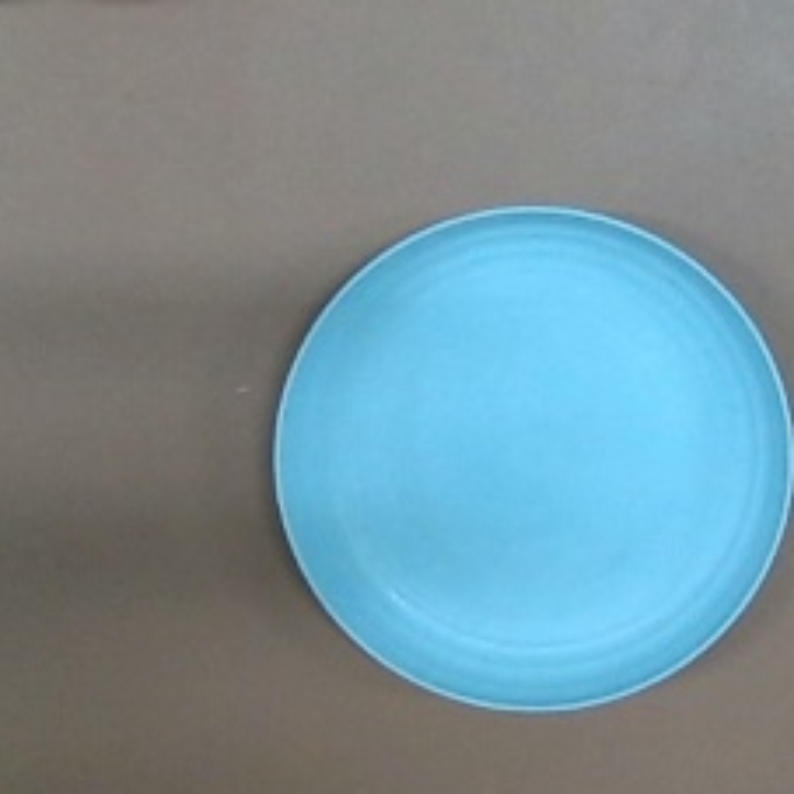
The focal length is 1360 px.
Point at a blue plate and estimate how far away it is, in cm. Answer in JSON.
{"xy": [536, 456], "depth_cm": 53.8}
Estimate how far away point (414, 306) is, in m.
0.527
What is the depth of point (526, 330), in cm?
52.9
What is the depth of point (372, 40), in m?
0.516
